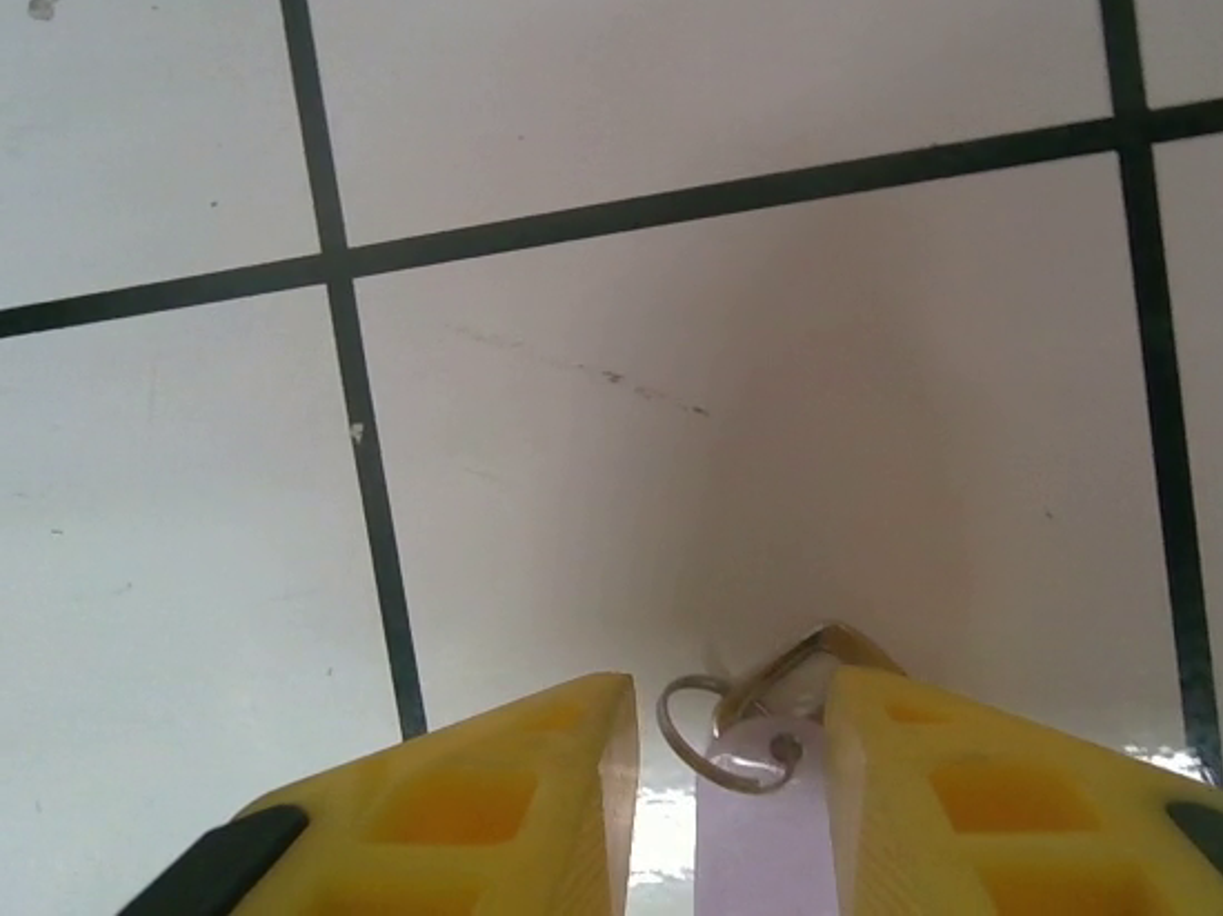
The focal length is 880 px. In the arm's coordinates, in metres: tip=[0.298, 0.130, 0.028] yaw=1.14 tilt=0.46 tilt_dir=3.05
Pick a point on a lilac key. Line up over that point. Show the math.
Lilac key: pixel (761, 852)
Where the gripper would land: (752, 658)
Error right in the image ≈ 0.001 m
Error up in the image ≈ -0.026 m
Image right, in the arm's axes = (cos(yaw), sin(yaw)) = (cos(1.14), sin(1.14)) = (0.418, 0.909)
Image up, in the arm's axes = (-sin(yaw), cos(yaw)) = (-0.909, 0.418)
Move = error right × image right + error up × image up = 0.001 × (0.418, 0.909) + (-0.026) × (-0.909, 0.418) = (0.024, -0.010) m
New position = tip + move = (0.298, 0.130) + (0.024, -0.010) = (0.322, 0.120) m
Length of the move = √(0.024² + (-0.010)²) = 0.026 m
Lined up to begin with (within 0.02 m)? 0.026 ≥ 0.02, so no
